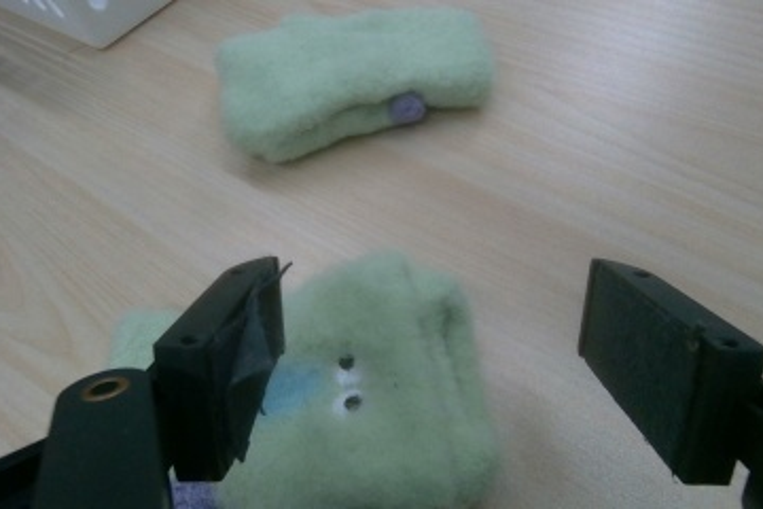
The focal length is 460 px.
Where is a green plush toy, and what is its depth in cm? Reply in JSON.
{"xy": [371, 437], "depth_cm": 11.0}
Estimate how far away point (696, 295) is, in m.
0.143
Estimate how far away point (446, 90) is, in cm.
18.1
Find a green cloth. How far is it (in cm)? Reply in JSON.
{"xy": [312, 75], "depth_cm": 17.6}
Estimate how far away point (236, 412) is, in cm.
7.3
